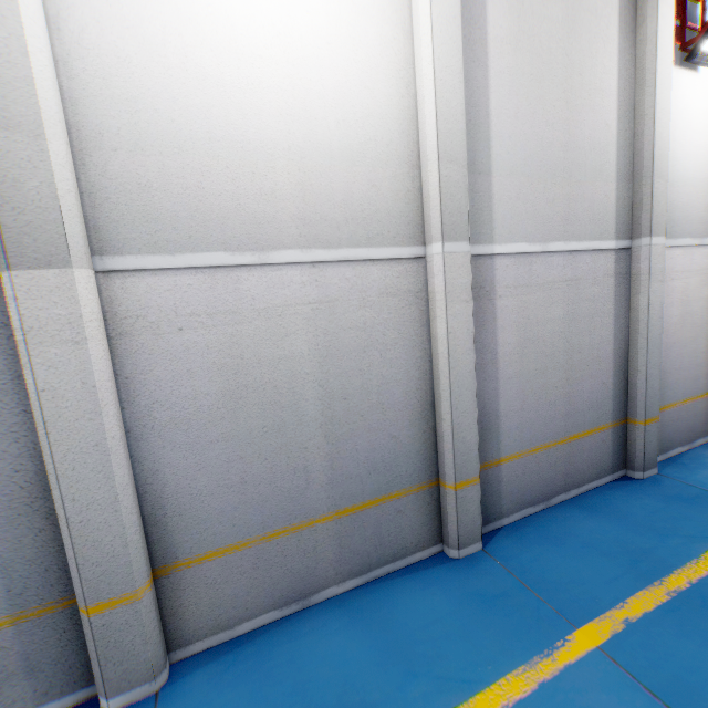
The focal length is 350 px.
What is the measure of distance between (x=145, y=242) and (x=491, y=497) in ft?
17.6

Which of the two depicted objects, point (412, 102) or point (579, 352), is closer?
point (412, 102)

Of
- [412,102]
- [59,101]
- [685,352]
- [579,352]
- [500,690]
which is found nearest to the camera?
[59,101]

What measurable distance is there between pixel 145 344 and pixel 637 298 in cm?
716

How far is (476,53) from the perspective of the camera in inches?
171

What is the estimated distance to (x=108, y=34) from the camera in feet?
9.75

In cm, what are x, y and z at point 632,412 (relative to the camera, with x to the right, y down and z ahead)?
(485, 101, 617)

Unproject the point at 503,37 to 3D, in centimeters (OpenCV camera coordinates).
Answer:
(190, -401, 448)

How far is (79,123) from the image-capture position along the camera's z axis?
9.70 feet

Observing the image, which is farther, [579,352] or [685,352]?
[685,352]

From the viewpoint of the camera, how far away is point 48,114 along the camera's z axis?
2719mm

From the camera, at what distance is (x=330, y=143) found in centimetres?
377

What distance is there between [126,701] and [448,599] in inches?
133

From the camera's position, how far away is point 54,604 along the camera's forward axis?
3.23m

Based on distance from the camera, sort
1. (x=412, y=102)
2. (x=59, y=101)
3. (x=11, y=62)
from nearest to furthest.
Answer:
1. (x=11, y=62)
2. (x=59, y=101)
3. (x=412, y=102)

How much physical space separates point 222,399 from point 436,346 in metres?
2.56

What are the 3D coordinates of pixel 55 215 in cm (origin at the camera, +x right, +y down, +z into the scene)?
(-234, -109, 277)

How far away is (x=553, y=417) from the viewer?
553 centimetres

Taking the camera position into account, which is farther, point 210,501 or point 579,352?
point 579,352

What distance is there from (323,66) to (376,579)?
5.96 metres

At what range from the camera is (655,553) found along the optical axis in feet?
14.9

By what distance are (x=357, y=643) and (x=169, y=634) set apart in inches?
76.5

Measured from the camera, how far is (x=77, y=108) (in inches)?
116
